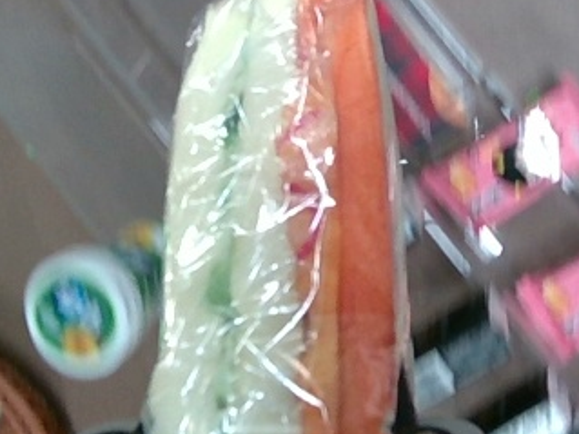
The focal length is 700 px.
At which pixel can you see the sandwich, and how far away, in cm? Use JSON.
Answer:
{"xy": [282, 269], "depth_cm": 11.9}

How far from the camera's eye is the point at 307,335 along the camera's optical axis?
116 mm

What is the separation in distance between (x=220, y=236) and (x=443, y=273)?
1.381 feet

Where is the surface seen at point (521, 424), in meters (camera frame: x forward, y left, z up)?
(0.400, -0.132, -0.117)

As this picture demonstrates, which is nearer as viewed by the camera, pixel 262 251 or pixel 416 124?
pixel 262 251

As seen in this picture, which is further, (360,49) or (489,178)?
(489,178)

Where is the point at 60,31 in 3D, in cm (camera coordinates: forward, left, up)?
(57.0, 18.5, 15.1)

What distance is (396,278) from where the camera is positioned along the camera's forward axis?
127 millimetres

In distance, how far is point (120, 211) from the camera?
0.592 metres

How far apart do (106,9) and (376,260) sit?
0.491 metres

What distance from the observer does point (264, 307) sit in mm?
118

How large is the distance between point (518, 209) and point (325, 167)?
41.8 centimetres

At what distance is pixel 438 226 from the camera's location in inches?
19.96

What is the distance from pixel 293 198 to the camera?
4.82 inches

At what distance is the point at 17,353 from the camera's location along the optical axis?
64.9cm

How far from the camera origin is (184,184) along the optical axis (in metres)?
0.131

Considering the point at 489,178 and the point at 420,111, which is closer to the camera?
the point at 420,111
